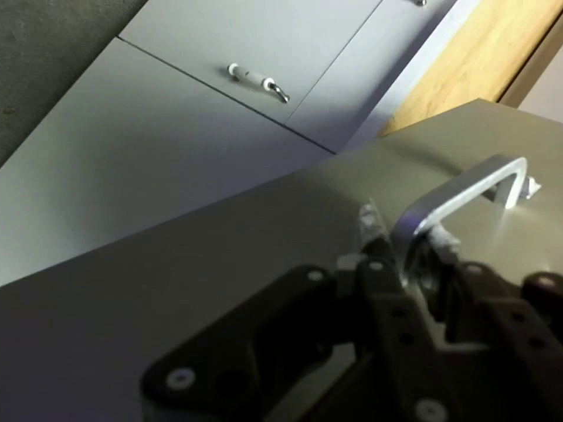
(1) Let me know the depth of pixel (560, 282). In millimetres, please. A rough figure will do. Tell me briefly.
Solution: Roughly 113 millimeters from the viewpoint.
(2) Estimate the camera's range to pixel (411, 317). In millimetres, please. A rough figure will do. Tell me briefly.
Solution: Looks like 94 millimeters.
(3) For this image, is pixel (260, 72) less than 500 millimeters away from the camera? Reply YES or NO.
Solution: NO
